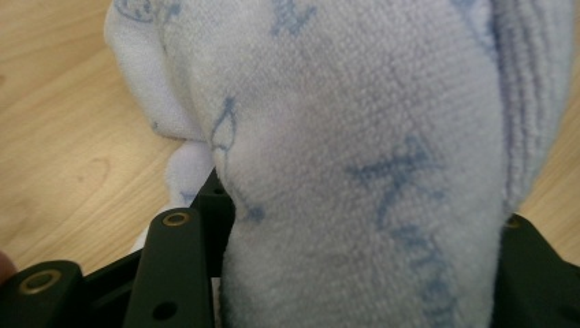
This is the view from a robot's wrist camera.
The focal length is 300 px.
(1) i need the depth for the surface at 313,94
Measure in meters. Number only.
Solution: 0.064
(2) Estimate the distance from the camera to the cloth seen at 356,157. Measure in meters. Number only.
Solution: 0.061
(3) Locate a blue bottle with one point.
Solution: Not in this picture.
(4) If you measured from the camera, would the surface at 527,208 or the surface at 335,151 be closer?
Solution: surface at 335,151
